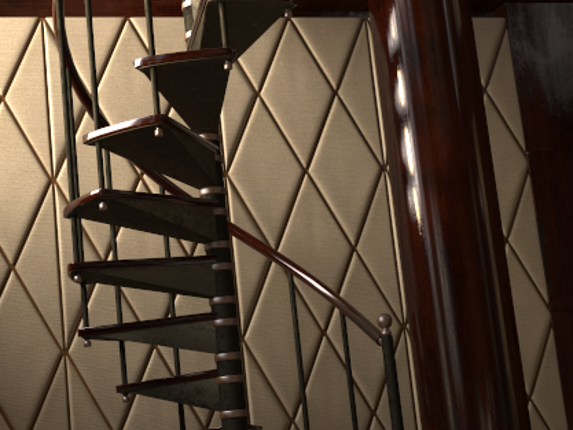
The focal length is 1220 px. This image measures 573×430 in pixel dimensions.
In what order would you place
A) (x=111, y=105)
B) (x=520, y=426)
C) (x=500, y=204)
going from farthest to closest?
(x=500, y=204) → (x=111, y=105) → (x=520, y=426)

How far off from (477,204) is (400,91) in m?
0.40

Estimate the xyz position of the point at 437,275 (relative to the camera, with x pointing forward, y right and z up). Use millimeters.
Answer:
(3459, 428, -171)

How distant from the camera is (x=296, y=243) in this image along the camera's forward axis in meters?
4.32

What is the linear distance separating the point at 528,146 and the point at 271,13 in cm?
155

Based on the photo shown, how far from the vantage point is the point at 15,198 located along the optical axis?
408 cm

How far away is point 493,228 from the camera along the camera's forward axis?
3517 millimetres

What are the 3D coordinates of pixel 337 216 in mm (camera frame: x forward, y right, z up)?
(4394, 183, -5)

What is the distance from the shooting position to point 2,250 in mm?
4041

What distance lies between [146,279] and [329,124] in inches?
46.7

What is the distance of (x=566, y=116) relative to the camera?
4745mm

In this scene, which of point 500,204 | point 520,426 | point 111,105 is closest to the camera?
point 520,426

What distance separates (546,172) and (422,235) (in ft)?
4.35

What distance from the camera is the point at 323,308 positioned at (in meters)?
4.30

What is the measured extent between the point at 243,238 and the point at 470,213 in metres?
0.90

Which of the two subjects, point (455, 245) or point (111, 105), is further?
point (111, 105)

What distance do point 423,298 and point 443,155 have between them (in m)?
0.41

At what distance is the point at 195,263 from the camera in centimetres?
361

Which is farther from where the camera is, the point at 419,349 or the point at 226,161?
the point at 226,161

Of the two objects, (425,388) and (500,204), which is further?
(500,204)

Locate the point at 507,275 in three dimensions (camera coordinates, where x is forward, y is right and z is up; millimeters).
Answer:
(3532, 639, -174)

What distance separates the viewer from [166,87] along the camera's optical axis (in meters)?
3.46

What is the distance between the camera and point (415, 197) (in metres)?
3.52
